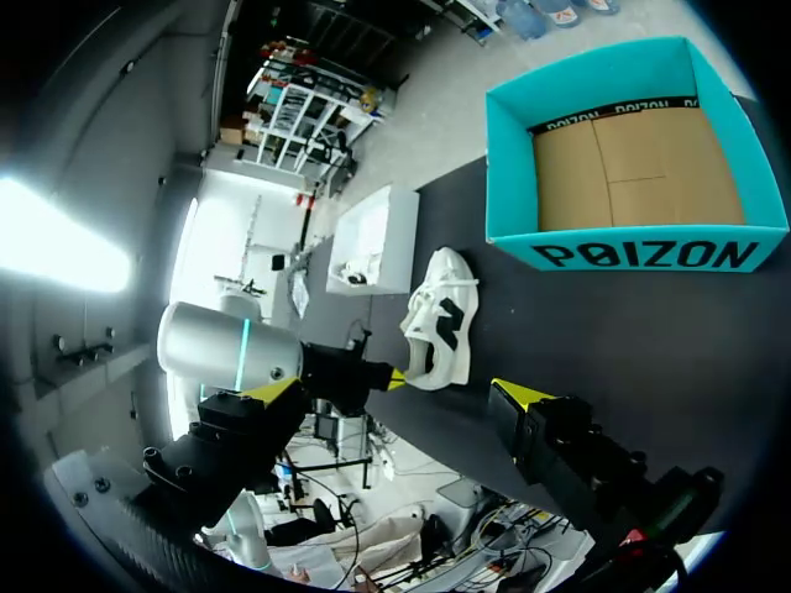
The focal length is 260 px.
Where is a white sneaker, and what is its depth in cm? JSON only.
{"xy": [443, 305], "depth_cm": 48.4}
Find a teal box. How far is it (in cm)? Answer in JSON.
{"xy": [559, 93], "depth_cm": 27.3}
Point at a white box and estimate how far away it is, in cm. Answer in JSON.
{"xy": [375, 231], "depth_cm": 89.3}
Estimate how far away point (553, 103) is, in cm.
30.2
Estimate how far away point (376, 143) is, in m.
3.067
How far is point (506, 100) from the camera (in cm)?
33.6
